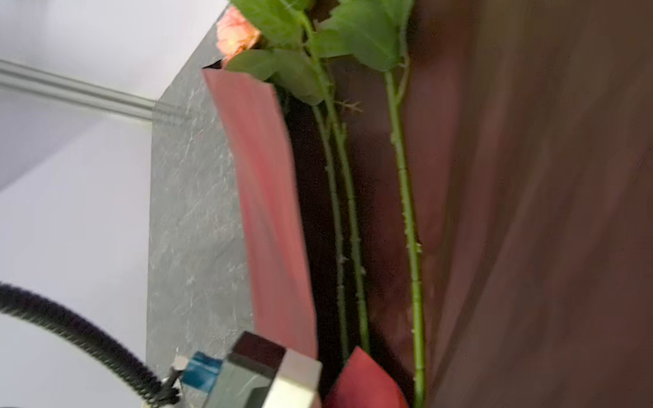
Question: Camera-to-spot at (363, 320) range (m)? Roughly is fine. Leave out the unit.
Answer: 0.27

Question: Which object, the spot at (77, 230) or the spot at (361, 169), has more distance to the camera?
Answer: spot at (77, 230)

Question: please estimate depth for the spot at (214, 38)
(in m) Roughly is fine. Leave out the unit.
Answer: 0.59

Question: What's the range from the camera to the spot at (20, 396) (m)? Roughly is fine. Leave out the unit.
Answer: 0.67

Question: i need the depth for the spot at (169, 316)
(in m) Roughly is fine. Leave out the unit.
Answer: 0.63

